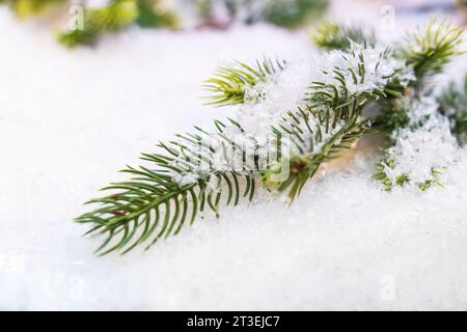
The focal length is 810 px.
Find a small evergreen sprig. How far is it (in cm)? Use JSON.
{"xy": [239, 81], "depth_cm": 42.2}
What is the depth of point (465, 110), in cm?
45.9
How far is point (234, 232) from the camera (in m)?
0.393
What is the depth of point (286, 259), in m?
0.383
